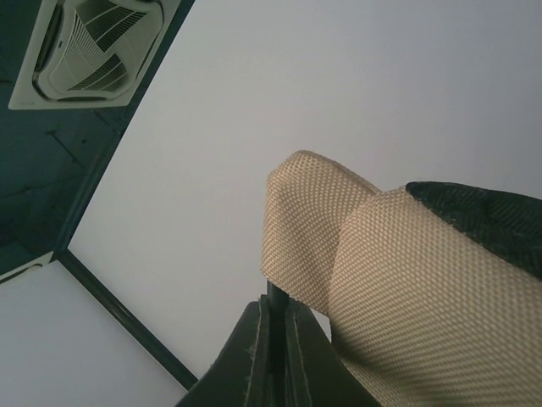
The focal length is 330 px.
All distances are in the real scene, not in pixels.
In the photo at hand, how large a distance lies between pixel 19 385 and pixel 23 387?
1.0cm

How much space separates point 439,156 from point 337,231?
1.802 ft

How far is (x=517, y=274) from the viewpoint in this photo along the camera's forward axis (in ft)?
0.206

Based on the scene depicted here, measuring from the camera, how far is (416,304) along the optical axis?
0.070m

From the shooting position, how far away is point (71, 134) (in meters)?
2.957

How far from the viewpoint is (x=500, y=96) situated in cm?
49.8

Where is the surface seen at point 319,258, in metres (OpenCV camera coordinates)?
(0.013, 0.013, 0.082)

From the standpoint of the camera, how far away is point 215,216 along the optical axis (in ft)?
2.424

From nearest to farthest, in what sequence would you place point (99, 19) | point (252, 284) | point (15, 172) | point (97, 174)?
point (252, 284)
point (99, 19)
point (15, 172)
point (97, 174)

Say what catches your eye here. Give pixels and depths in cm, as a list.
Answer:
- tan fabric sleeve (305, 229): 8.1 cm
- thin black pole (275, 298): 8.5 cm

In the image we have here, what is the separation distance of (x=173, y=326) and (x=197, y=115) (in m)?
0.576

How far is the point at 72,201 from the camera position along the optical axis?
351.4 cm

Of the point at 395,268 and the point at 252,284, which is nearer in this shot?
the point at 395,268

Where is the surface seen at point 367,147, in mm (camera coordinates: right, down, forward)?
(175, -99, 582)

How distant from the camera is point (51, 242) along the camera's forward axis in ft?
11.601

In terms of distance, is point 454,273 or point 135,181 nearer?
point 454,273

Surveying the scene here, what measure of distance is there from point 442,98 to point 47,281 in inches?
40.26

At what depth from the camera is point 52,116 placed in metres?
2.650
